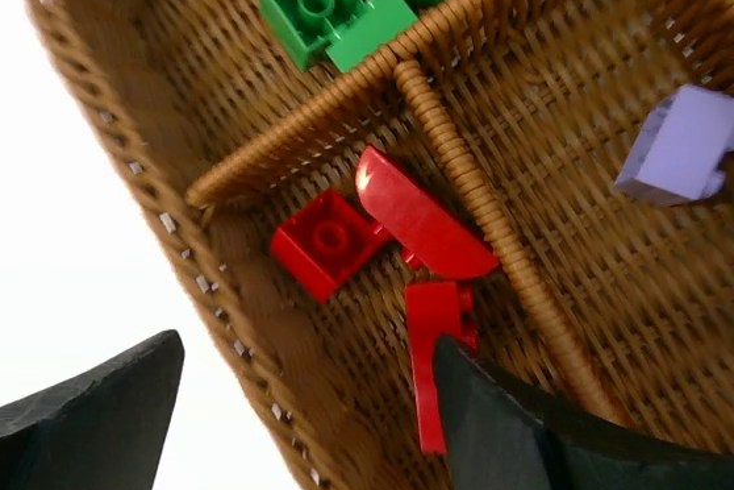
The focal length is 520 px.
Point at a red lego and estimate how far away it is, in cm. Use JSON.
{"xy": [322, 244], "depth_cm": 21.1}
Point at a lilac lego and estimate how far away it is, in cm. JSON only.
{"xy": [671, 167], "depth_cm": 15.9}
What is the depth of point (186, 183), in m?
0.197
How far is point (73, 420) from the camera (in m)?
0.087
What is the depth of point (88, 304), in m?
0.271
